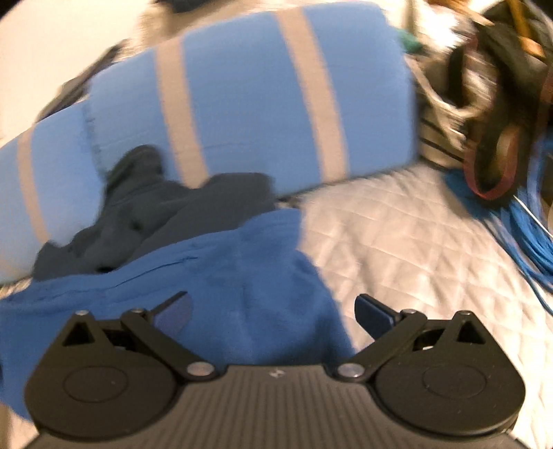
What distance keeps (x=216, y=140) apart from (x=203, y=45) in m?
0.168

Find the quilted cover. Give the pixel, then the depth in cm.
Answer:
(415, 242), 29.5 cm

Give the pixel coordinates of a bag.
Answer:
(501, 138)

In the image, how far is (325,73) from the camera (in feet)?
1.073

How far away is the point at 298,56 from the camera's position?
31.6 centimetres

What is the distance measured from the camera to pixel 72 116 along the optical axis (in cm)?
35.0

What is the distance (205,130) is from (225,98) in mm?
59

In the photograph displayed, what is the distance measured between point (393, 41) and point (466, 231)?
0.338 meters

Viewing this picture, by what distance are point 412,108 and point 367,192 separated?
7.31 inches

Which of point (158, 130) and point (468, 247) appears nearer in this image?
point (468, 247)

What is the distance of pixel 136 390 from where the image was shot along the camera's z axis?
4.3cm

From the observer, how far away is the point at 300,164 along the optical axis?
1.286 ft

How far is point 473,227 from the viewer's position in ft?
0.927

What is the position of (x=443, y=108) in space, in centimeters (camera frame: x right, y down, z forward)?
(28.5, -20.8, 31.0)

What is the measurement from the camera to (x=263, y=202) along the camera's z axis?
339mm

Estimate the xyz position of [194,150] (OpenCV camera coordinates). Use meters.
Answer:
(-0.121, -0.130, 0.367)

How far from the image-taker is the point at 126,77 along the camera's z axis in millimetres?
317

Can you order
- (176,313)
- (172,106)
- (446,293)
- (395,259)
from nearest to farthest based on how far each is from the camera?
(176,313) → (446,293) → (395,259) → (172,106)

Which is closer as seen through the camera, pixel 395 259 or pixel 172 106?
pixel 395 259
